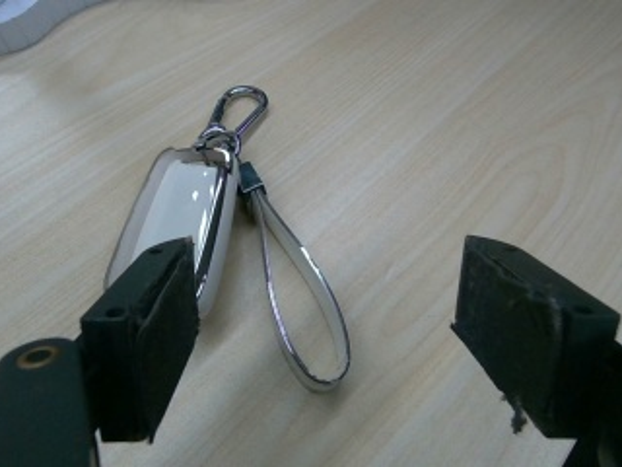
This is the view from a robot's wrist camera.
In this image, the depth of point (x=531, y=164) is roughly 19.1 centimetres.
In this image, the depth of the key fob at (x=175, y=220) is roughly 14.3 centimetres.
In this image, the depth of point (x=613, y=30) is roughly 24.1 centimetres.
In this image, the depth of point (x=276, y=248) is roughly 16.5 centimetres.
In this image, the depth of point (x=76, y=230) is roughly 16.3 centimetres.
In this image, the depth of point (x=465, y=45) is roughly 22.9 centimetres.
